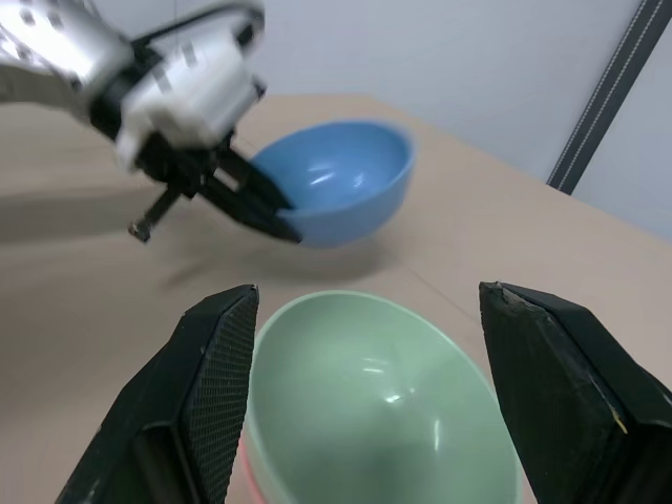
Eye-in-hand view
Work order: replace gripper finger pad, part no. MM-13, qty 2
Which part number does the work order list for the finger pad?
MM-13
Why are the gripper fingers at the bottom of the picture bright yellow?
They're not yellow; they're black.
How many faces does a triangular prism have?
Five faces
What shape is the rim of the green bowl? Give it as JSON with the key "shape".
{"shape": "round"}
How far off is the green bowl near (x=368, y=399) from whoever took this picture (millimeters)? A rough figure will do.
231 mm.
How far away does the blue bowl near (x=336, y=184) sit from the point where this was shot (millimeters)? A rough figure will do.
366 mm.
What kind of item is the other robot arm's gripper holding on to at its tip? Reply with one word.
Bowl
